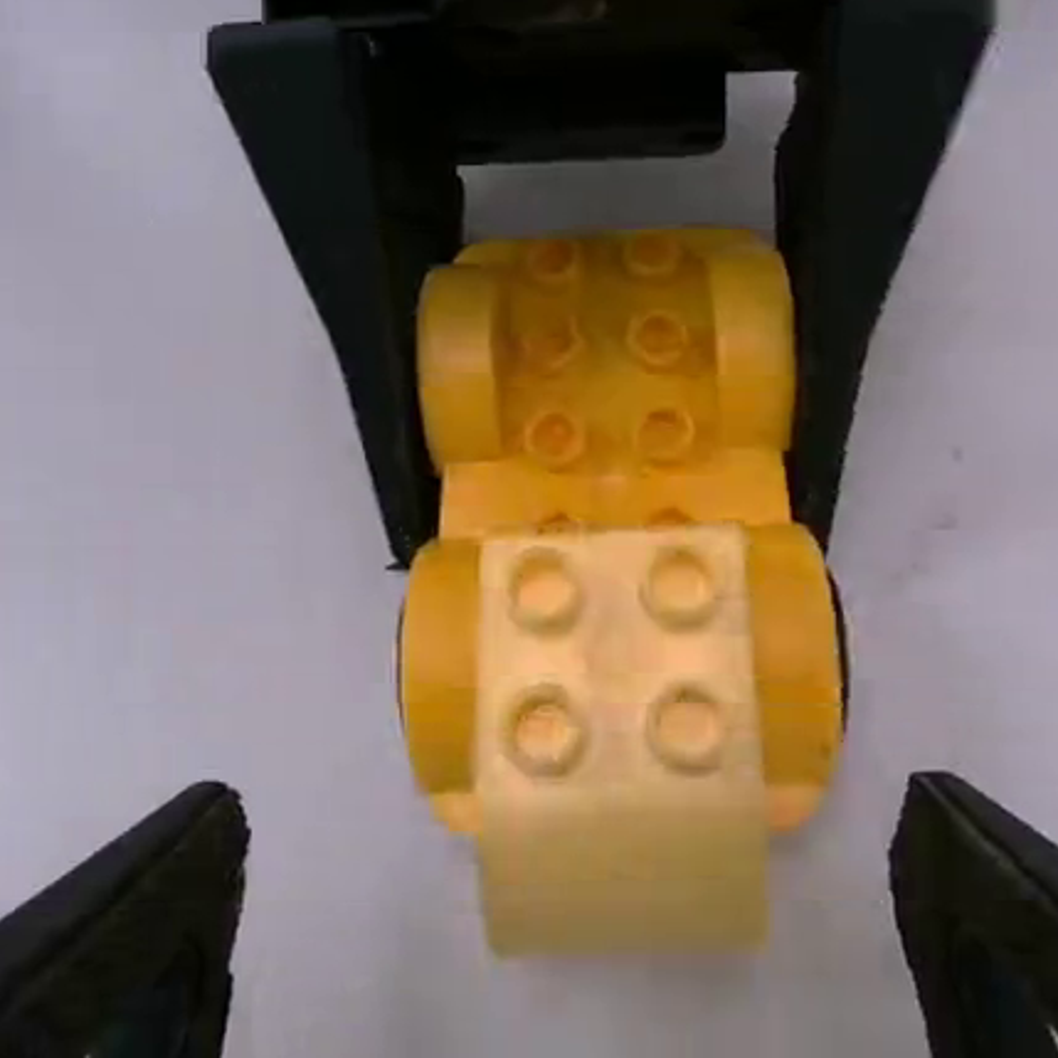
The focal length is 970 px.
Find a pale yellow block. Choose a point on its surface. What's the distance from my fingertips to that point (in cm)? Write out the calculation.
Where the fingertips would meet: pixel (577, 832), depth ≈ 9.5 cm
Pale yellow block: pixel (620, 780), depth ≈ 10.8 cm
Ahead = object depth - fingertip depth = 10.8 - 9.5 = 1.3 cm
Right of the fingertips ≈ 0.5 cm
Down from the fingertips ≈ -0.1 cm
Total distance = √(ahead² + right² + down²) = √(1.3² + 0.5² + (-0.1)²) = 1.4 cm
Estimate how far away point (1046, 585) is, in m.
0.15
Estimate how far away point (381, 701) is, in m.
0.15
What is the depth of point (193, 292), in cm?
19.7
